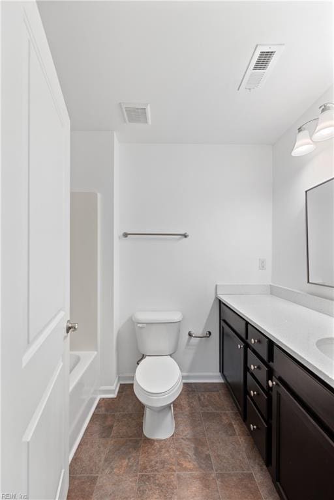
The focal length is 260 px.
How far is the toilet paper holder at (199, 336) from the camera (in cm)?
250.0
